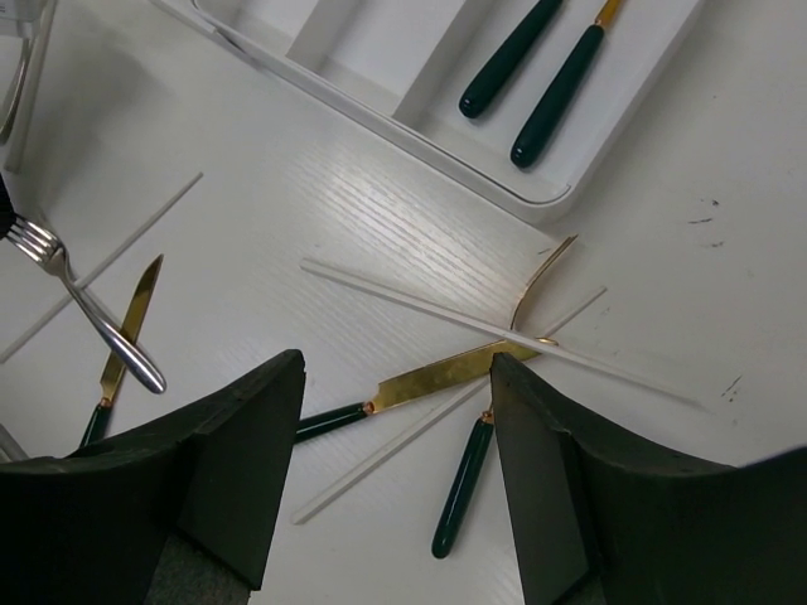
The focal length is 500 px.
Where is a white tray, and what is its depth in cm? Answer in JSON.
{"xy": [394, 63], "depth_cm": 30.4}
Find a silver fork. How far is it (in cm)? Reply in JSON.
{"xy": [34, 240], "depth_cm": 38.7}
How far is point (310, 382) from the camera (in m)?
0.311
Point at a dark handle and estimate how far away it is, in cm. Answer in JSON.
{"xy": [536, 132], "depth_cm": 26.5}
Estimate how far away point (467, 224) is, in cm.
29.0
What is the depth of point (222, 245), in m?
0.338
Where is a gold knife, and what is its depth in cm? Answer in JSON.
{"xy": [114, 372], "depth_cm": 35.4}
